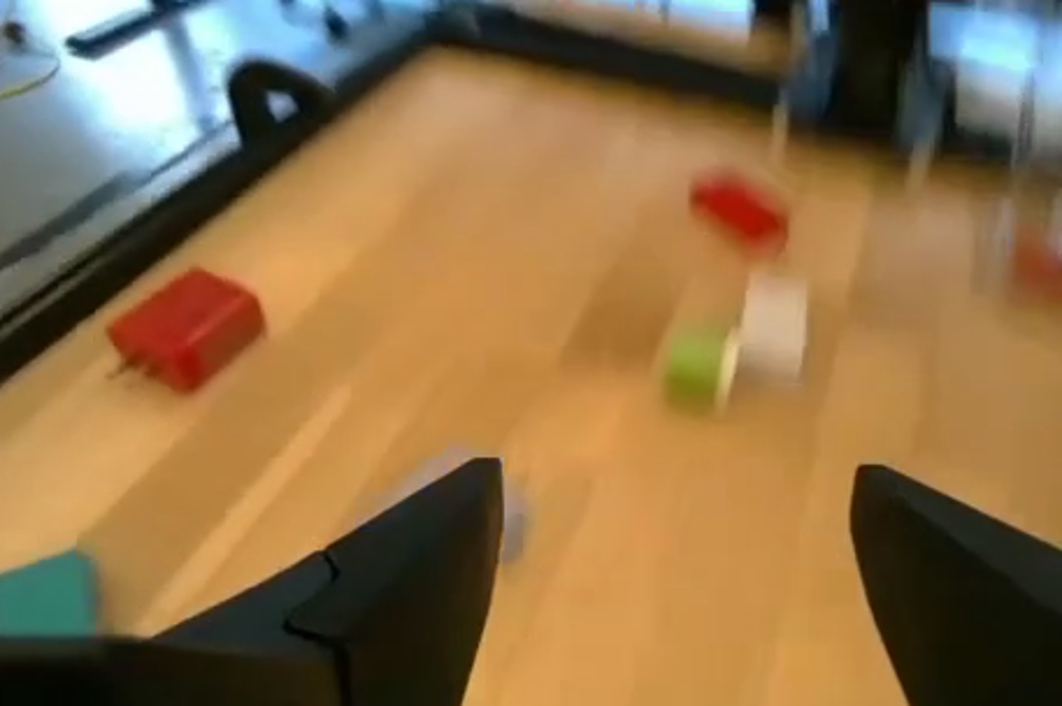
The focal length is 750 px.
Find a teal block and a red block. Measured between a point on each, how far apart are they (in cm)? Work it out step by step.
Teal block: at (36, 600), depth: about 27.5 cm
Red block: at (187, 330), depth: about 36.2 cm
Gap in the image plane: about 10.4 cm
Depth gap = 36.2 - 27.5 = 8.7 cm
Total distance = sqrt(gap in the image plane^2 + depth gap^2) = sqrt(10.4^2 + 8.7^2) = 13.6 cm
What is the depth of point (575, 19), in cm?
67.6
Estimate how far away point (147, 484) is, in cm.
33.1
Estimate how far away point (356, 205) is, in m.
0.484
